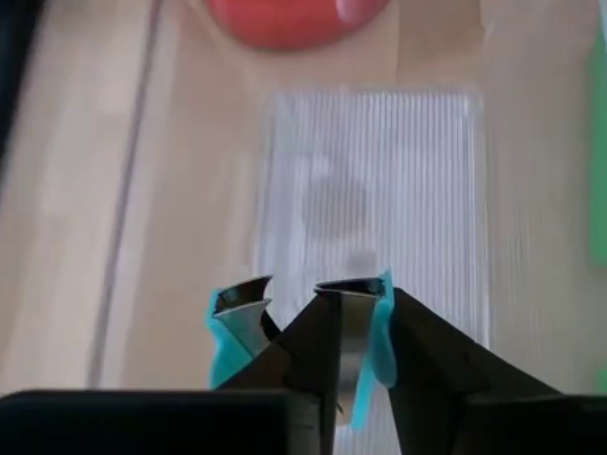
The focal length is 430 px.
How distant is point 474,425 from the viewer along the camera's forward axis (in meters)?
0.053

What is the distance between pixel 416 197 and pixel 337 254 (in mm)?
53

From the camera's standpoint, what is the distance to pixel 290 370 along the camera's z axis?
0.210ft

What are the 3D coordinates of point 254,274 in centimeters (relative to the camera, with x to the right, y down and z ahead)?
(-2.6, 2.6, 23.5)

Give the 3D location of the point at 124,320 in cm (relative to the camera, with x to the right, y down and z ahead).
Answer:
(-10.0, 5.2, 24.0)

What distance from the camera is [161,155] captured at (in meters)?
0.261

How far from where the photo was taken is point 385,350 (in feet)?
0.304

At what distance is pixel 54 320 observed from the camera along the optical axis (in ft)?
0.807

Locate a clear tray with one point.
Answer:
[368,163]

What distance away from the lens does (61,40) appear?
0.291m

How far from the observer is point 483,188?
0.747 ft

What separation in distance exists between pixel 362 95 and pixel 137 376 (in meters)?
0.203

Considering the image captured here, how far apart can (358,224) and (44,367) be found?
0.193m

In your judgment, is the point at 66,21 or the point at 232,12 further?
the point at 66,21

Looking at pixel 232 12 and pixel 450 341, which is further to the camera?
pixel 232 12

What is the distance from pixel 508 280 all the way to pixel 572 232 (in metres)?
0.042

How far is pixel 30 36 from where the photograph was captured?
292 mm

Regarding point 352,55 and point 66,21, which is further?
point 66,21
